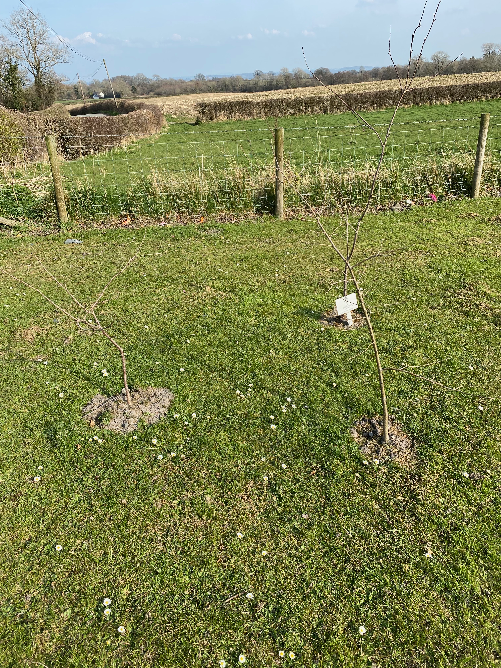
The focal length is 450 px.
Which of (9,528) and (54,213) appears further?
(54,213)

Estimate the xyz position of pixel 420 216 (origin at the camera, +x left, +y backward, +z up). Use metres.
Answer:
(-2.96, -7.80, 2.04)

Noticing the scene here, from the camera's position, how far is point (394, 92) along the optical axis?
29.4 metres

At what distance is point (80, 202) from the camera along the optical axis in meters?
8.43

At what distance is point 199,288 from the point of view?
552cm

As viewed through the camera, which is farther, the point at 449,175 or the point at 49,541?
the point at 449,175

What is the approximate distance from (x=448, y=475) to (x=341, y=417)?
2.57 ft

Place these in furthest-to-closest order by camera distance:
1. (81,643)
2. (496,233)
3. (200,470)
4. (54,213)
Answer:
(54,213) → (496,233) → (200,470) → (81,643)

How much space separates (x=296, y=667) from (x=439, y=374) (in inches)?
96.5

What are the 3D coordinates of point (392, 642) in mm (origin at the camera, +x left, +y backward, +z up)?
(-612, -1926, -1328)

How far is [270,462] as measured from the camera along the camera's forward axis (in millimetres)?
2918

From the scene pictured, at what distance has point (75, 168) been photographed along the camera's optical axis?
43.2ft

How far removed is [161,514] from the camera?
2.58 meters

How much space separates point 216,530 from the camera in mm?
2477

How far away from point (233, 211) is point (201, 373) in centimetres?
537

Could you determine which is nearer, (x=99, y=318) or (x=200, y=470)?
(x=200, y=470)

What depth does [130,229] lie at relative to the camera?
26.3ft

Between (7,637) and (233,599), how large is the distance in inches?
39.9

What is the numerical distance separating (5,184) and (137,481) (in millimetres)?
7867

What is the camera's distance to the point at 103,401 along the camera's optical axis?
137 inches

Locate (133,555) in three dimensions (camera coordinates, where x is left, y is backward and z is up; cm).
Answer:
(61, -235, -116)

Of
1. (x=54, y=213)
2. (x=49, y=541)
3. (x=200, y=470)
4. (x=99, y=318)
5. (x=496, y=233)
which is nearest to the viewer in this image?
(x=49, y=541)

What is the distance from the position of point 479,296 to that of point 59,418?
4345 mm
